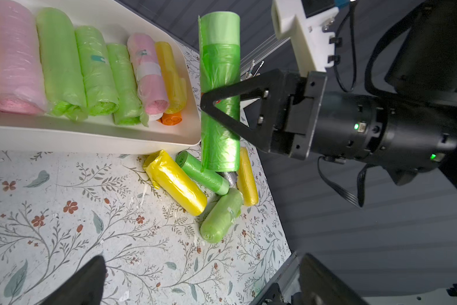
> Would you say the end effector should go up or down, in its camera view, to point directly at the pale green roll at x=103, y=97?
Up
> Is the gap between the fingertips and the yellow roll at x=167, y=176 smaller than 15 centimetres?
No
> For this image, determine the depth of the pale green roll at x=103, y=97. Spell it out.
Twenty-nine centimetres
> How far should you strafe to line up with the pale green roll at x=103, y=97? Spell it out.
Fifteen centimetres left
